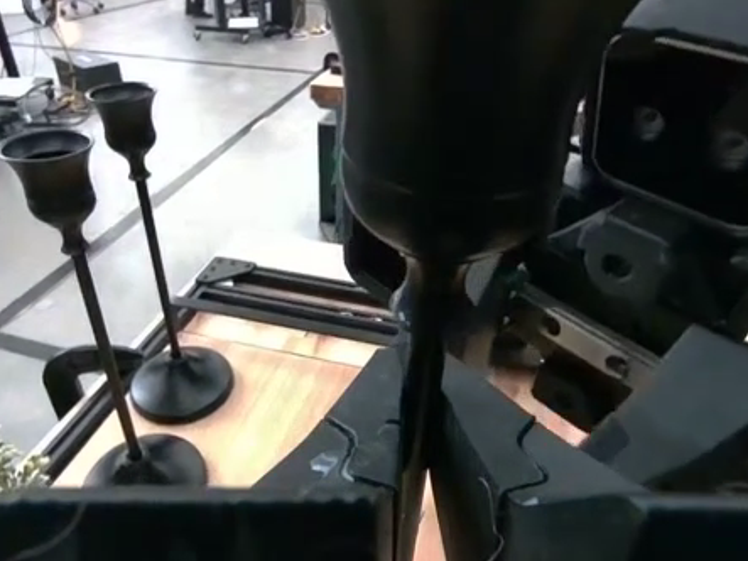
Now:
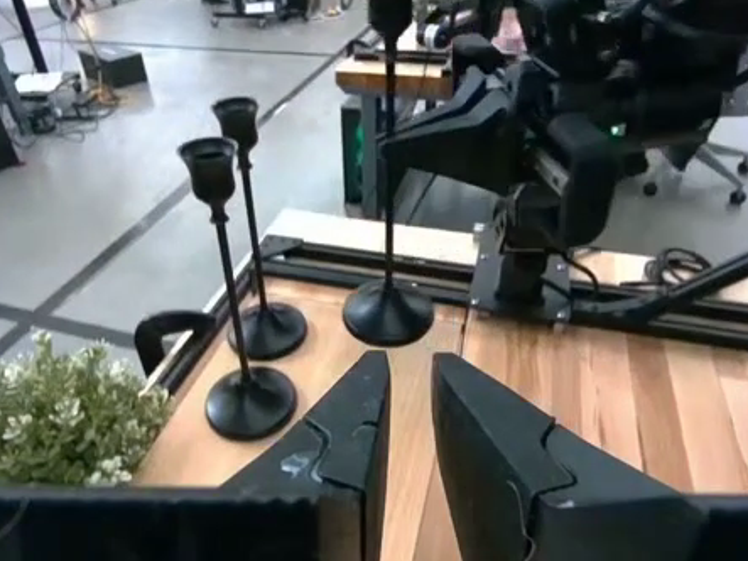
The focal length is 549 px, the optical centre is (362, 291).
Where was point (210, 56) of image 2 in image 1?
[190, 68]
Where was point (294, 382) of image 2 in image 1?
[206, 455]
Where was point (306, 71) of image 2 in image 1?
[287, 87]
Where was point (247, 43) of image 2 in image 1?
[229, 56]
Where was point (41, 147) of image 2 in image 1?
hidden
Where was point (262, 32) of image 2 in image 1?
[245, 47]
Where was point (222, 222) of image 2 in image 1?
[77, 250]
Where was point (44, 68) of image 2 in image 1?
[16, 73]
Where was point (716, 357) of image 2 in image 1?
hidden
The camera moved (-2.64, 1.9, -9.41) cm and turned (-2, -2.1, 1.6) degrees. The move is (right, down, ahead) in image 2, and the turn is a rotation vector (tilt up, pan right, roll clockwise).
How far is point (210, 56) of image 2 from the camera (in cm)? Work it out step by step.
Same point in image 1: (190, 68)
Lens distortion: small
With the camera's turn undone = (190, 68) rotated by (2, 2.1, -1.6) degrees = (203, 53)
Disparity in x = 203 − 210 = -7 px, too small to triangulate
Depth ≈ 464.0 cm
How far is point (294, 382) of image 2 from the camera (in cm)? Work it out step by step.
Same point in image 1: (206, 455)
Lens distortion: small
With the camera's turn undone = (206, 455) rotated by (2, 2.1, -1.6) degrees = (233, 437)
Disparity in x = 233 − 294 = -61 px
Pixels from centre = 233 − 362 = -129 px
Depth = (focal length × move right − pixels from centre × move ahead) ÷ disparity = (549 × (-2.64) − (-129) × (-9.41)) ÷ (-61) = (-1449.36 − 1213.89) ÷ (-61) = -2663.25 ÷ (-61) = 43.7 cm
